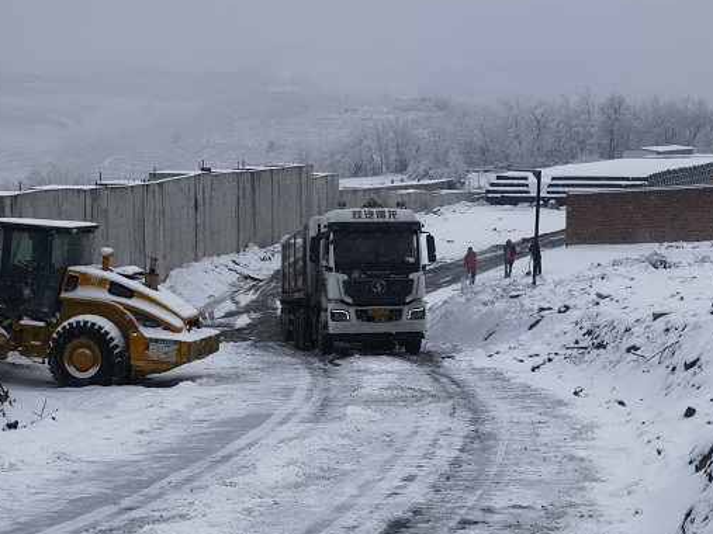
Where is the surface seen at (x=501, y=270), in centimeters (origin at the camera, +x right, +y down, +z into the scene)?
(523, 13, 4155)

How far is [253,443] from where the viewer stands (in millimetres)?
13713

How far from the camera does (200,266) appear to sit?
3908cm

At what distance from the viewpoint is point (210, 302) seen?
36.1m

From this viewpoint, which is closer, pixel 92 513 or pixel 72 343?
pixel 92 513

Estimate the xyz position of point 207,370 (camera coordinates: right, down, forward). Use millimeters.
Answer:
(-2751, 1911, 21406)

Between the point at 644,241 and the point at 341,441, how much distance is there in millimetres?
30703

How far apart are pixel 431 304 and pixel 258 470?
22.0m

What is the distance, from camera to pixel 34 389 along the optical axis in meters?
18.3

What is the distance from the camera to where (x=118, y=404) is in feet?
54.3

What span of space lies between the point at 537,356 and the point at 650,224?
2113 centimetres

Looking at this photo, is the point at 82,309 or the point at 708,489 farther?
the point at 82,309

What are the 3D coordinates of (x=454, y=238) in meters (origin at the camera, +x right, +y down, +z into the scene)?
(4.69, -1.37, 54.77)

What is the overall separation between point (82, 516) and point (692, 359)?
10048 millimetres

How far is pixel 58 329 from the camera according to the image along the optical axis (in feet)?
60.7

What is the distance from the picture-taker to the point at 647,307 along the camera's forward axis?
22.1 metres

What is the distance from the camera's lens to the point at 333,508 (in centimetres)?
1074

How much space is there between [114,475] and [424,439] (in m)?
4.01

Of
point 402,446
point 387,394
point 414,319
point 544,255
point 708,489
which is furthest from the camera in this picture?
point 544,255

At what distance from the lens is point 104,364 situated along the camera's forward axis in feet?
60.2

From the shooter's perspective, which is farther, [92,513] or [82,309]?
[82,309]

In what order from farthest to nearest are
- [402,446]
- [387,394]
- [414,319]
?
[414,319] → [387,394] → [402,446]

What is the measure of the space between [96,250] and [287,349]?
292 inches
